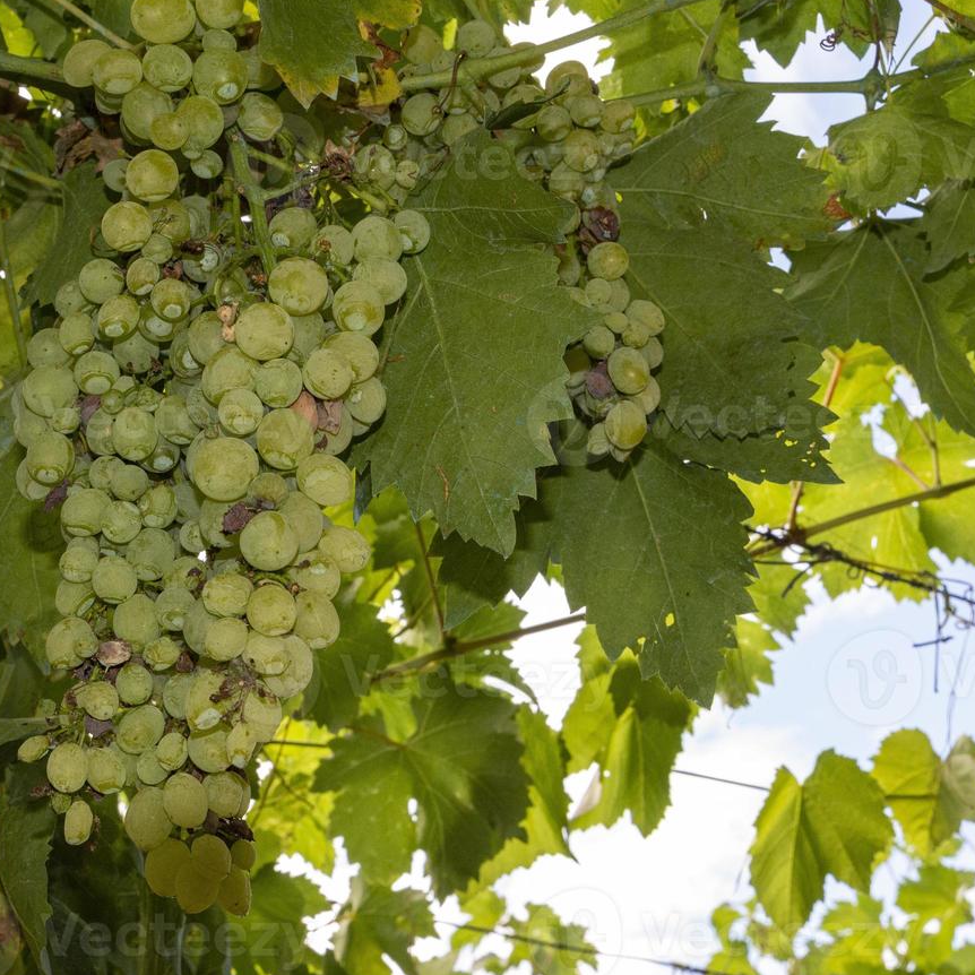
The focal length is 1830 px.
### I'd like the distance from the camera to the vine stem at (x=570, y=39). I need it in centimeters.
53.2

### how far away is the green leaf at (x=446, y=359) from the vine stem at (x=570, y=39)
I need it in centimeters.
10.9

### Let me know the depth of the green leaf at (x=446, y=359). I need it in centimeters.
49.5

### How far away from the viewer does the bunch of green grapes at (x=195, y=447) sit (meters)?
0.456

